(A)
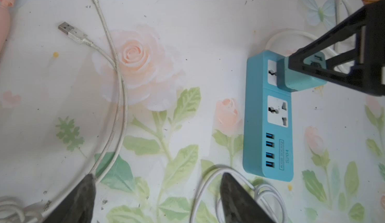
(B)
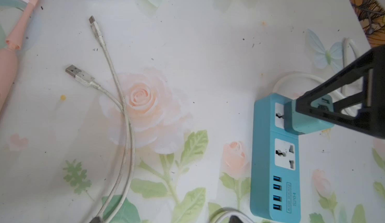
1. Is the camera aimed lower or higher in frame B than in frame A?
higher
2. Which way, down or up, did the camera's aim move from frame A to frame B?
up
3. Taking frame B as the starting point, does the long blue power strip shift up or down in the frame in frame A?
up
